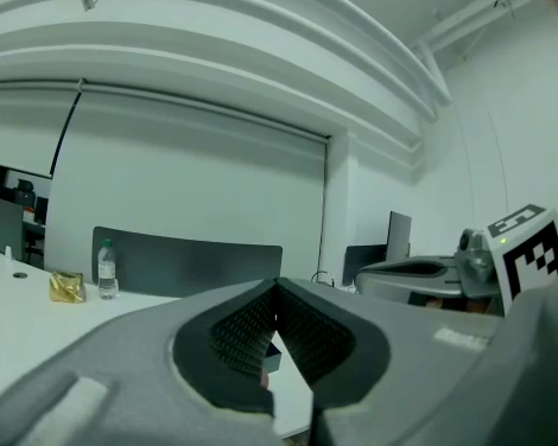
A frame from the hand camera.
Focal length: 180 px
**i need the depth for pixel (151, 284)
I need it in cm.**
63.9

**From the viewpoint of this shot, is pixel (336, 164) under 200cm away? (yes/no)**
yes

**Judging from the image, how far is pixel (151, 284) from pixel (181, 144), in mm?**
740

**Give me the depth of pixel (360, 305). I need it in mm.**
81

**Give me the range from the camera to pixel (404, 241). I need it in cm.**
111.9

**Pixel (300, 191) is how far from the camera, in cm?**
120.3

